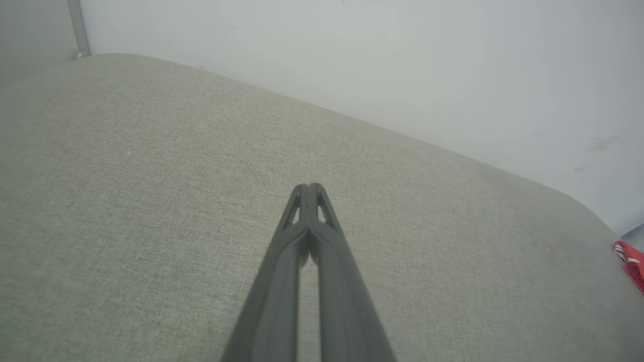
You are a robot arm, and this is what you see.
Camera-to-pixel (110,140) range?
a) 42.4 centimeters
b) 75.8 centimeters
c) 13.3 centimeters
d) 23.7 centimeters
d)
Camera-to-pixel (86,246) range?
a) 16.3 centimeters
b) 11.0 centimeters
a)
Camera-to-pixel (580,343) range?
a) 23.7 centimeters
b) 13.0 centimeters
a)
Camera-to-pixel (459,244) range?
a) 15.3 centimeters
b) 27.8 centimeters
b)
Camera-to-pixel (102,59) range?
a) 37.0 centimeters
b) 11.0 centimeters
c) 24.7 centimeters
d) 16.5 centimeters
a)
